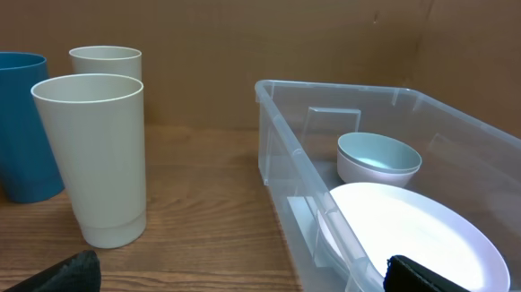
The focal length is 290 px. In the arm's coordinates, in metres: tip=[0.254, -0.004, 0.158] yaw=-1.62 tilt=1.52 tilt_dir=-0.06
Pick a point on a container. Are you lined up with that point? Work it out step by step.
Container: at (472, 176)
Where the gripper would land if it went straight down: below the picture
Error right in the picture ≈ 0.307 m
Error up in the picture ≈ 0.251 m
Picture right, in the arm's axes = (cos(yaw), sin(yaw)) = (cos(-1.62), sin(-1.62)) = (-0.049, -0.999)
Picture up, in the arm's axes = (-sin(yaw), cos(yaw)) = (0.999, -0.049)
Move = error right * picture right + error up * picture up = 0.307 * (-0.049, -0.999) + 0.251 * (0.999, -0.049) = (0.236, -0.319) m
Target = tip + move = (0.254, -0.004) + (0.236, -0.319) = (0.490, -0.323) m
Distance to move = sqrt(0.236^2 + (-0.319)^2) = 0.397 m
Lined up (within 0.02 m)? 0.397 >= 0.02, so no
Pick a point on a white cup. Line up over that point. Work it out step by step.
White cup: at (89, 103)
Where the gripper would land if it went straight down: below the picture
Error right in the picture ≈ -0.118 m
Error up in the picture ≈ 0.149 m
Picture right, in the arm's axes = (cos(yaw), sin(yaw)) = (cos(-1.62), sin(-1.62)) = (-0.049, -0.999)
Picture up, in the arm's axes = (-sin(yaw), cos(yaw)) = (0.999, -0.049)
Move = error right * picture right + error up * picture up = -0.118 * (-0.049, -0.999) + 0.149 * (0.999, -0.049) = (0.155, 0.111) m
Target = tip + move = (0.254, -0.004) + (0.155, 0.111) = (0.409, 0.107) m
Distance to move = sqrt(0.155^2 + 0.111^2) = 0.191 m
Already lined up (within 0.02 m)? 0.191 >= 0.02, so no
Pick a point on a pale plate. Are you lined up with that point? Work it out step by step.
Pale plate: at (403, 225)
Where the gripper would land if it went straight down: below the picture
Error right in the picture ≈ 0.207 m
Error up in the picture ≈ 0.200 m
Picture right, in the arm's axes = (cos(yaw), sin(yaw)) = (cos(-1.62), sin(-1.62)) = (-0.049, -0.999)
Picture up, in the arm's axes = (-sin(yaw), cos(yaw)) = (0.999, -0.049)
Move = error right * picture right + error up * picture up = 0.207 * (-0.049, -0.999) + 0.200 * (0.999, -0.049) = (0.190, -0.217) m
Target = tip + move = (0.254, -0.004) + (0.190, -0.217) = (0.444, -0.221) m
Distance to move = sqrt(0.190^2 + (-0.217)^2) = 0.288 m
Lined up (within 0.02 m)? 0.288 >= 0.02, so no
